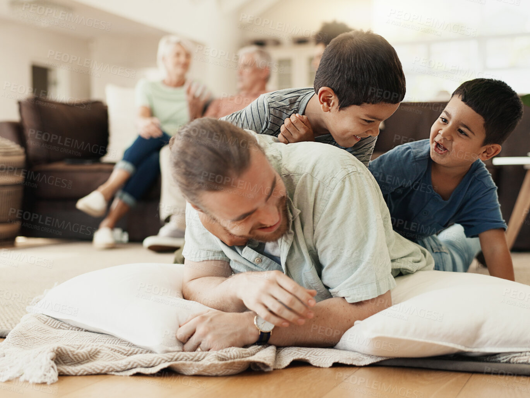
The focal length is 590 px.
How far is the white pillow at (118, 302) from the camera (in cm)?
126.9
